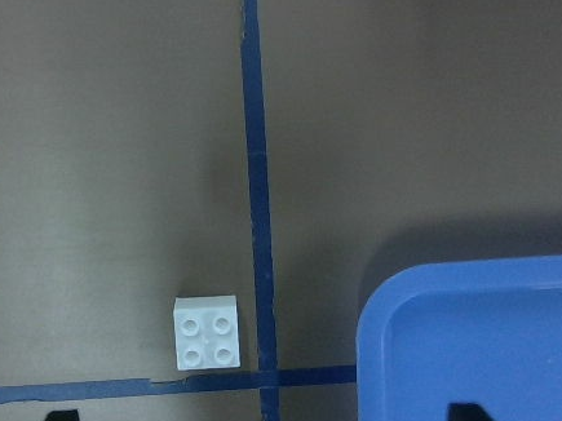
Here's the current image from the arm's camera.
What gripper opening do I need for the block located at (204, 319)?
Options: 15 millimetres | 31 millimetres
31 millimetres
